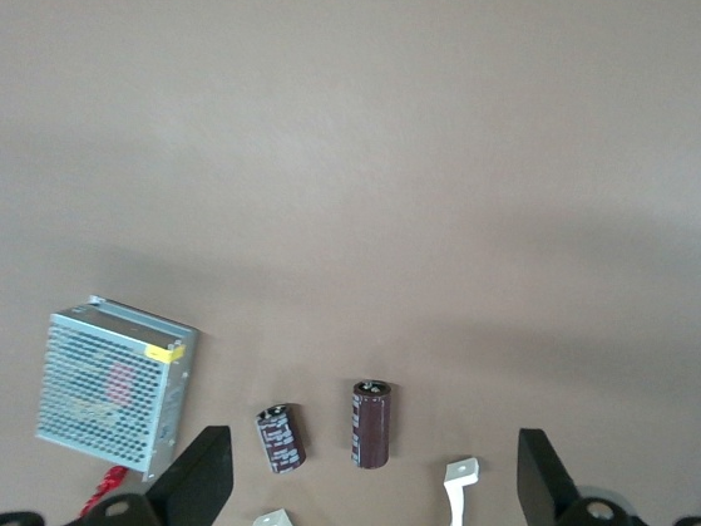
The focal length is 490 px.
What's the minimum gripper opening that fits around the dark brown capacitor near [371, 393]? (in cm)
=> 2.8cm
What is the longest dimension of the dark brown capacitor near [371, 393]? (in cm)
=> 6.7cm
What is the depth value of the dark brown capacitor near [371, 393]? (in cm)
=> 37.3cm
